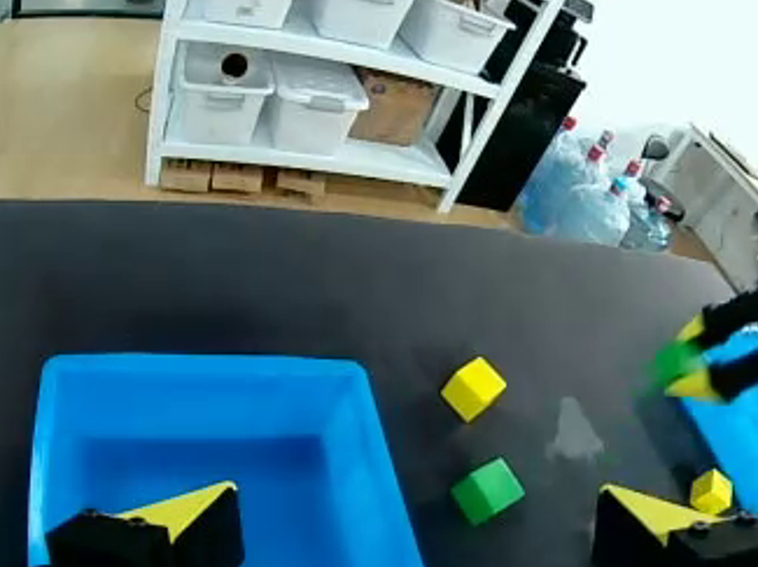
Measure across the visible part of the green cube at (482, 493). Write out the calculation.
Actual size: about 3.8 cm
Edges: (462, 507), (511, 475)
Size in the image = sqrt((511 - 462)^2 + (507 - 475)^2) = 59 px
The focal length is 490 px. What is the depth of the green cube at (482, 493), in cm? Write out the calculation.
Depth = focal length * actual size / size in the image = 490 * 3.8 / 59 = 31.6 cm
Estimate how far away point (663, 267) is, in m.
0.716
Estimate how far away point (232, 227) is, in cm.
39.0
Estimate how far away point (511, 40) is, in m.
1.520
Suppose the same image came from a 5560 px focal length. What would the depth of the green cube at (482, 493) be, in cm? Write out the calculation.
Depth = focal length * actual size / size in the image = 5560 * 3.8 / 59 = 358.1 cm
